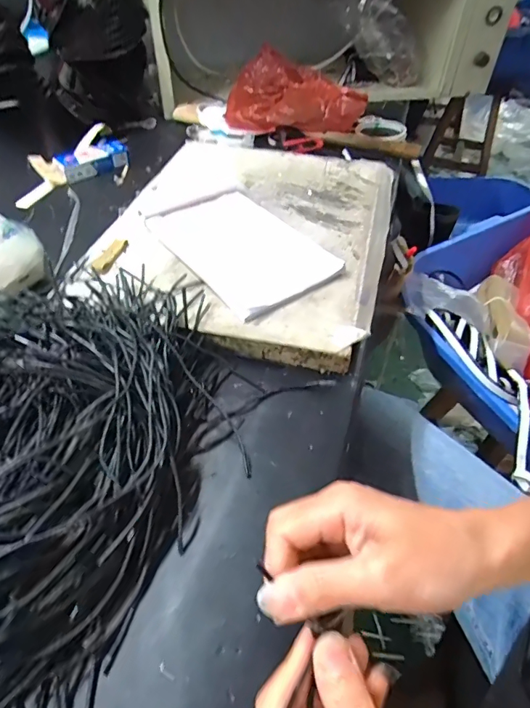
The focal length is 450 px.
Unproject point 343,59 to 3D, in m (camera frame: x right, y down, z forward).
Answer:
(0.183, -0.681, 1.041)

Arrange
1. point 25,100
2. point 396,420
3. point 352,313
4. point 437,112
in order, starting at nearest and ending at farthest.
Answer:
point 352,313 < point 396,420 < point 25,100 < point 437,112

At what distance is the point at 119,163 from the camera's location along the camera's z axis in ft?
2.233

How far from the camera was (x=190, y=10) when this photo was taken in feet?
3.047

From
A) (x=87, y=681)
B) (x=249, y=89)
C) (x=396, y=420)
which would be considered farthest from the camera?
(x=249, y=89)

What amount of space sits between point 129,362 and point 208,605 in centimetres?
17.5

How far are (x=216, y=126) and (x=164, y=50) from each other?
144 mm

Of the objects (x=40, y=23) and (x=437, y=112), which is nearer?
(x=40, y=23)

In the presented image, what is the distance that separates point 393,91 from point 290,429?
2.841ft

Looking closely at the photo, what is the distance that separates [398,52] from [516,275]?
1.890 feet

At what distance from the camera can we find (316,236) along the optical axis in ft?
1.698

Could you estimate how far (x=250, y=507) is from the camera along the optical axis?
310 mm

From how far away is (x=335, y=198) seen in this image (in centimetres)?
57.7

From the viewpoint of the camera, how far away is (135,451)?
310 millimetres

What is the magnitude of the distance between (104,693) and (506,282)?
73.5cm

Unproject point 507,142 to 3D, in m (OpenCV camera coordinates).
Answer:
(1.292, -1.129, 2.393)

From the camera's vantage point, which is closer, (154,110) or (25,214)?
(25,214)

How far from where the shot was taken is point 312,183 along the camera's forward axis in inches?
23.67

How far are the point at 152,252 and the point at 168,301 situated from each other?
11.4 centimetres

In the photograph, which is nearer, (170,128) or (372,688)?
(372,688)

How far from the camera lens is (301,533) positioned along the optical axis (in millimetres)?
224

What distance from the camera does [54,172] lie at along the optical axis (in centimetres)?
65.9

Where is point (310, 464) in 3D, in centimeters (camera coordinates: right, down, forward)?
(3.5, 8.4, 34.2)
